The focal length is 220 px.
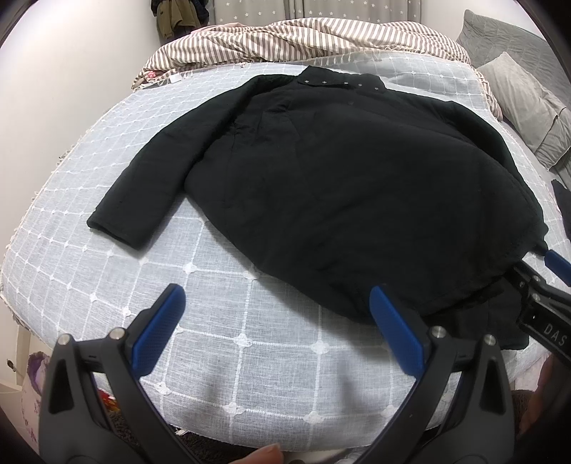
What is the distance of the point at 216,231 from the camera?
9.27 inches

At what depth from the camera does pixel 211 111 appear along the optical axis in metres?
0.34

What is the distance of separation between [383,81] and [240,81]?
1.520 ft

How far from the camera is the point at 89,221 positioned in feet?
0.79

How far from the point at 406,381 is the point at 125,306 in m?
0.28

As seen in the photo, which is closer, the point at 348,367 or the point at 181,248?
the point at 348,367

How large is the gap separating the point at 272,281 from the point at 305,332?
0.06 meters

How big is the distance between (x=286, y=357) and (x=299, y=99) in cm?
43.4

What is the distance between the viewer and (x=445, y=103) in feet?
1.13

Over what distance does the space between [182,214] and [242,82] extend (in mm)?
486

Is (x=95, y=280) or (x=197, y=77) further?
(x=197, y=77)

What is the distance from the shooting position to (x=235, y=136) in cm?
32.1

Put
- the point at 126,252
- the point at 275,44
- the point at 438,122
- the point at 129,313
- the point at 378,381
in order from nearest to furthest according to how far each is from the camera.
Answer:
the point at 378,381 < the point at 129,313 < the point at 126,252 < the point at 438,122 < the point at 275,44

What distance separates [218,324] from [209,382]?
0.176 feet

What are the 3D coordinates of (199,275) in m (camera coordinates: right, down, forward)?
(-0.076, 0.046, 0.204)

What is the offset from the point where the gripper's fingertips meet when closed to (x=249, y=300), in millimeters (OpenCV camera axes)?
(-24, 29, 57)

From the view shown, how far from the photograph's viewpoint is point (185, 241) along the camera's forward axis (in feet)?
0.75

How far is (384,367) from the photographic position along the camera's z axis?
141 millimetres

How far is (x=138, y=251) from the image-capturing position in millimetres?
224

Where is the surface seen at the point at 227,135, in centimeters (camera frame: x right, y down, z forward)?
(-7.8, -14.7, 32.4)

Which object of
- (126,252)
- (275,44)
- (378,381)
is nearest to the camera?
(378,381)

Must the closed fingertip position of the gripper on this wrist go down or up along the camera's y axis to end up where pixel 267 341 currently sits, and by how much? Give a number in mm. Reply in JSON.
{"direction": "down", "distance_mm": 59}

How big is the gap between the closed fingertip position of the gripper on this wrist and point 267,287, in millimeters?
67

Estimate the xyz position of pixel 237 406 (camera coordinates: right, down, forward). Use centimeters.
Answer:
(-3.1, 14.1, 13.0)

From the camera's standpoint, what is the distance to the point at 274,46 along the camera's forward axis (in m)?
0.59

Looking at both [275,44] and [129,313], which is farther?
[275,44]

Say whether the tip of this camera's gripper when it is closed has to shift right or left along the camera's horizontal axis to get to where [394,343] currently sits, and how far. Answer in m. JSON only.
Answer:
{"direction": "right", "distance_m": 0.049}
